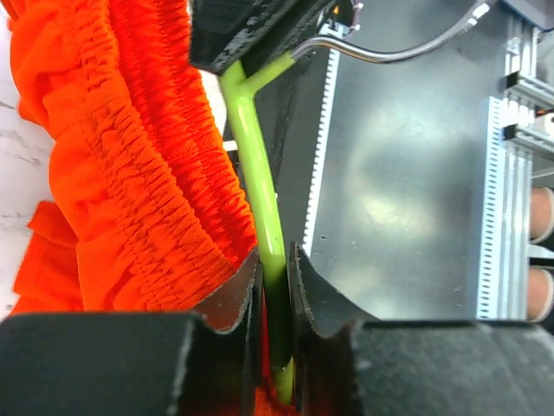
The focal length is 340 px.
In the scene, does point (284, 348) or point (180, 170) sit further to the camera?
point (180, 170)

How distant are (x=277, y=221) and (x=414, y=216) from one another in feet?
1.639

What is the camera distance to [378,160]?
21.68 inches

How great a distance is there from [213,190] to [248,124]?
3.00 inches

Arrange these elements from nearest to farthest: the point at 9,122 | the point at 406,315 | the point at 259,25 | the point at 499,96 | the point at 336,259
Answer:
the point at 259,25 < the point at 9,122 < the point at 336,259 < the point at 406,315 < the point at 499,96

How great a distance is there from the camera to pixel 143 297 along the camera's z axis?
0.514 ft

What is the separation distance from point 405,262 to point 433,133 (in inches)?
9.34

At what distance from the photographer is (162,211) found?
15.1 cm

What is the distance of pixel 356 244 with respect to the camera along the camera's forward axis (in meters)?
0.518

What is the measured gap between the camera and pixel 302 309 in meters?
0.081

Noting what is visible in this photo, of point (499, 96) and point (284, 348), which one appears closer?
point (284, 348)

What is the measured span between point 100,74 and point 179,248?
0.089 metres

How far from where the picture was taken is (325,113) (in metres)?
0.523

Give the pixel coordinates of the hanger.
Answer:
[251,139]

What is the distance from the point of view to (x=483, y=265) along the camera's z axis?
613mm

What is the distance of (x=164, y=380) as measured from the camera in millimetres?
34

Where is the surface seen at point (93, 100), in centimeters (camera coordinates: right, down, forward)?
(-8.8, -5.1, 15.6)

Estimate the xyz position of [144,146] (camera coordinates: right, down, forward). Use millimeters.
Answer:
(-63, -28, 154)
